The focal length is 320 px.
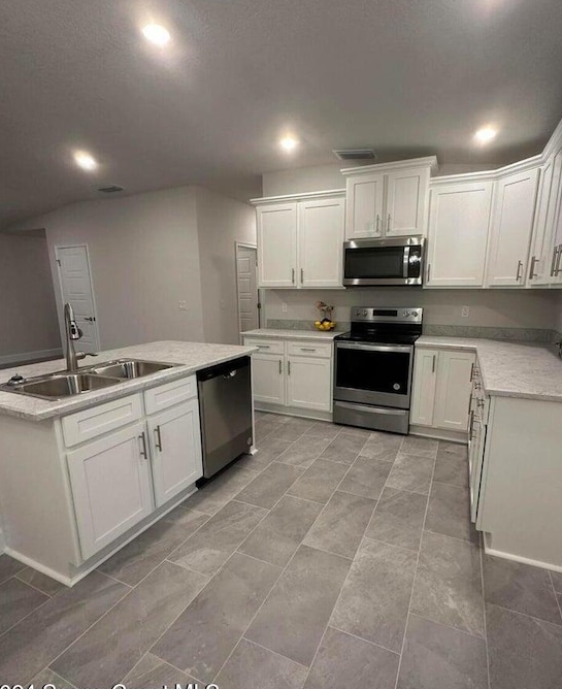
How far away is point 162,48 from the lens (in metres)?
1.83

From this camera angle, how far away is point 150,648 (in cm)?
143

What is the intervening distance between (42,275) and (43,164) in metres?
4.22

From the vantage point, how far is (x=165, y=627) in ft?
4.95

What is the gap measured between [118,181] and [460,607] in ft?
17.5

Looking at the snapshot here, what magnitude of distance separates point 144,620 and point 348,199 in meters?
3.41

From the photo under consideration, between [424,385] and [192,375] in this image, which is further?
[424,385]

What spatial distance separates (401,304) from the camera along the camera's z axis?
137 inches

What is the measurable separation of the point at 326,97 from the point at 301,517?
2.87 m

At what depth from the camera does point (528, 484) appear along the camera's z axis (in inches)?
66.3

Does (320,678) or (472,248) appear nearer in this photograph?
(320,678)

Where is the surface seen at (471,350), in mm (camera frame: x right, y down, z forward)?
(1666, 40, 2751)

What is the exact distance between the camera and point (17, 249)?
6801mm

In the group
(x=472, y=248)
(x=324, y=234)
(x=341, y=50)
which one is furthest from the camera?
(x=324, y=234)

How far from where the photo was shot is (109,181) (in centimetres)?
434

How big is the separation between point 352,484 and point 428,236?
235cm

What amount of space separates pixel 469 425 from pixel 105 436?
266cm

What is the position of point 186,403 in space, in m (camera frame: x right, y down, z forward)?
(-0.62, 0.38, 2.20)

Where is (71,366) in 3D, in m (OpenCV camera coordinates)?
(-1.29, 0.13, 2.09)

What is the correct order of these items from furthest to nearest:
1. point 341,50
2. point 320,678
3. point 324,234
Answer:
point 324,234, point 341,50, point 320,678

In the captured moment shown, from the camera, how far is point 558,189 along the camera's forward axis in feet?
6.41

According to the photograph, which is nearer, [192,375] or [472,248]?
[192,375]

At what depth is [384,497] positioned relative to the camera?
2309 millimetres
